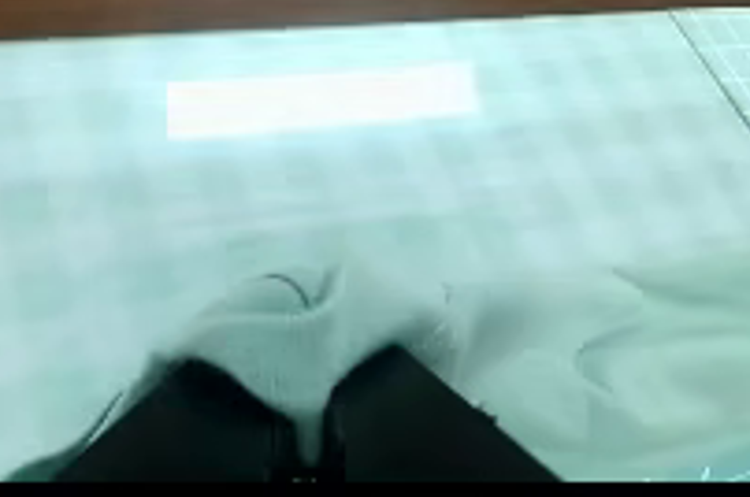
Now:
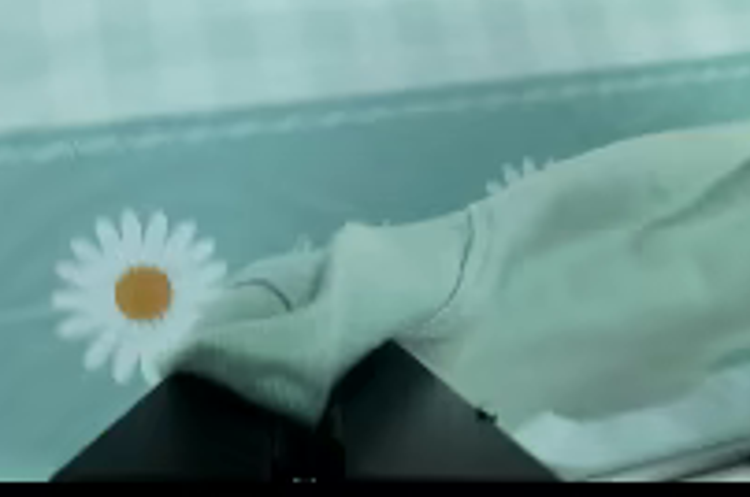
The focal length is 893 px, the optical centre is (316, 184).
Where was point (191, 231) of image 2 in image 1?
out of view
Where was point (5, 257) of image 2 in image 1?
out of view
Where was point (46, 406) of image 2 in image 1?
out of view
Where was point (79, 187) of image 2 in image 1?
out of view
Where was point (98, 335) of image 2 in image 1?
out of view
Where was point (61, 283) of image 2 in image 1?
out of view
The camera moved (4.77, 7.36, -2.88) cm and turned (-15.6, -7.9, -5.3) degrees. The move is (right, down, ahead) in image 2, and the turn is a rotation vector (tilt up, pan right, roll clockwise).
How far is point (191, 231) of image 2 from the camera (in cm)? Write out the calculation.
In image 1: out of view, so can't triangulate
Estimated depth: about 62.3 cm
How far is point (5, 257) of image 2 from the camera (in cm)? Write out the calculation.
In image 1: out of view, so can't triangulate
Estimated depth: about 58.8 cm
